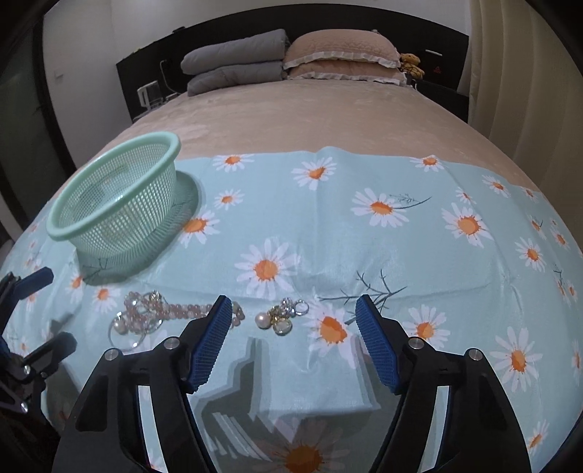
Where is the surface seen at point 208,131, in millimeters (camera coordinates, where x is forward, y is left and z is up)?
(429, 180, 244)

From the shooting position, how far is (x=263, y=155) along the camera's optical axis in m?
0.317

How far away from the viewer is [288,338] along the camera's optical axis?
0.494 feet

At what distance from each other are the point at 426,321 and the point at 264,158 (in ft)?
0.939

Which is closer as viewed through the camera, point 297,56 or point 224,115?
point 224,115

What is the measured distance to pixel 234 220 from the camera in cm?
23.2

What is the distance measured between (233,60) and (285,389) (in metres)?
1.411

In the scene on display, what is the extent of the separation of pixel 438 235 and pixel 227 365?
21.8 centimetres

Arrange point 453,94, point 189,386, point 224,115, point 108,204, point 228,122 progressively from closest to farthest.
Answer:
point 189,386 → point 108,204 → point 228,122 → point 224,115 → point 453,94

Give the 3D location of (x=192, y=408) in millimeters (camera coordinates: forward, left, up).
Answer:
(111, 67, -113)

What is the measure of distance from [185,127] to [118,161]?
294 mm

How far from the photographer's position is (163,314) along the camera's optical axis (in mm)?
164

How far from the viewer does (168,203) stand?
0.232 meters

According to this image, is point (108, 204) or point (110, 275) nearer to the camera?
point (108, 204)

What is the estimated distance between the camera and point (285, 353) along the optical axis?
0.469 feet

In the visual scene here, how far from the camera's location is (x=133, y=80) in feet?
4.171

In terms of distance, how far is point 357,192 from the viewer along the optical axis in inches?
9.22

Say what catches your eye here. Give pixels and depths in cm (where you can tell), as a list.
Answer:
- daisy cloth [364,254]: 18.5 cm
- wire ring [135,346]
- mint green mesh basket [58,226]
